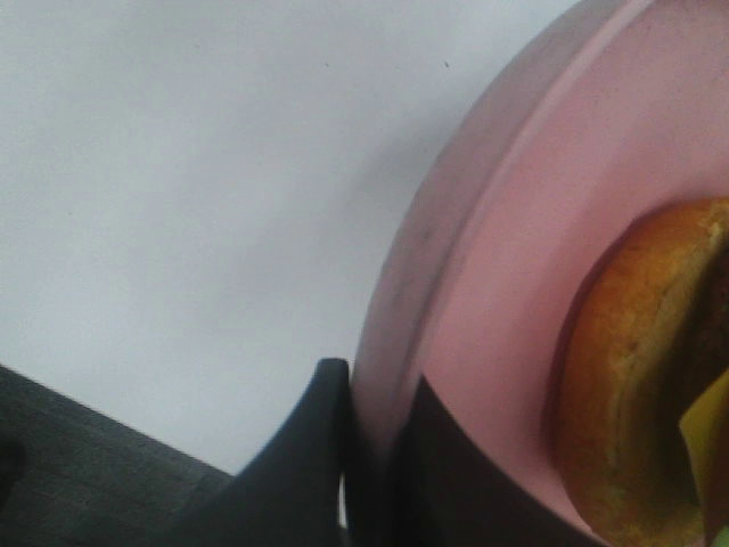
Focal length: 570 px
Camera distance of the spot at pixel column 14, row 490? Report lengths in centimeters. 90.6
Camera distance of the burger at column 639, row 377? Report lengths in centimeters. 14.0
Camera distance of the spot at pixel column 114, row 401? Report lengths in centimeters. 22.3
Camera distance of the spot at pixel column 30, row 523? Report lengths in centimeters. 92.3
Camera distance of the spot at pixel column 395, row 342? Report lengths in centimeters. 9.3
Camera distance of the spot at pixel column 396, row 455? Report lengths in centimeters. 8.8
